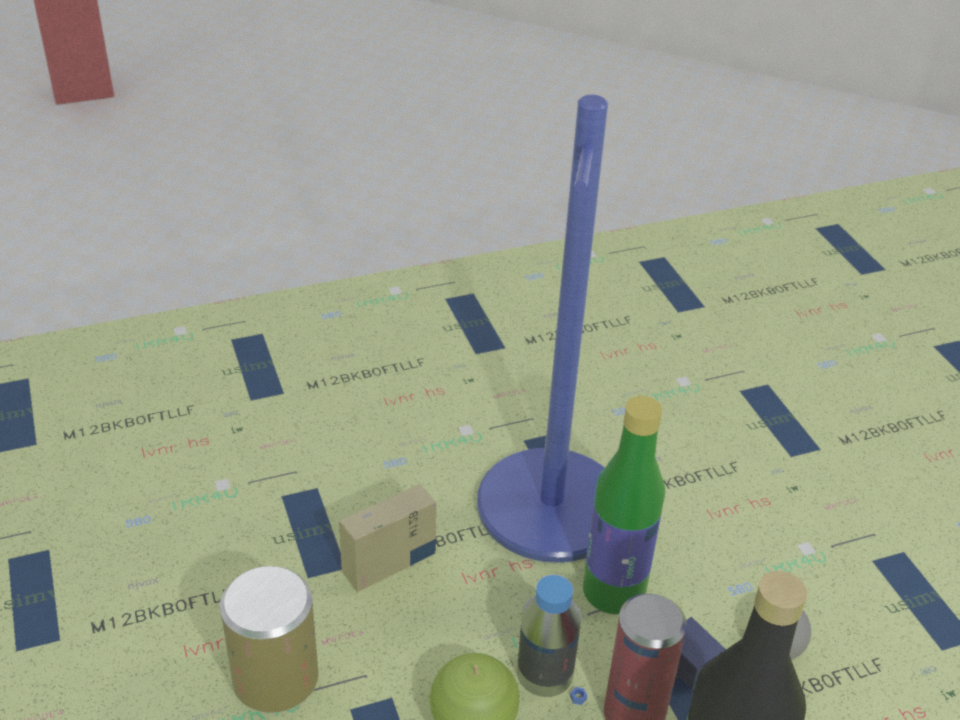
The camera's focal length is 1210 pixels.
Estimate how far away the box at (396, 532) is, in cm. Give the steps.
Actual span ≈ 9.5 cm
Edges: (341, 559), (435, 514)
Span in the image = √((435 - 341)² + (559 - 514)²) = 104 px
Depth = focal length · actual span / span in the image = 1210 · 9.5 / 104 = 110.5 cm
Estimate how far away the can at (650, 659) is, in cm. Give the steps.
Actual span ≈ 5.1 cm
Edges: (613, 653), (677, 664)
Span in the image = √((677 - 613)² + (664 - 653)²) = 65 px
Depth = focal length · actual span / span in the image = 1210 · 5.1 / 65 = 94.9 cm
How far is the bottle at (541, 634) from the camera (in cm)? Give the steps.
Actual span ≈ 4.9 cm
Edges: (520, 633), (578, 638)
Span in the image = √((578 - 520)² + (638 - 633)²) = 58 px
Depth = focal length · actual span / span in the image = 1210 · 4.9 / 58 = 102.2 cm
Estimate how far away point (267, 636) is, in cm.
95.5
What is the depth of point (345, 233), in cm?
323.6
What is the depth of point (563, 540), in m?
1.166
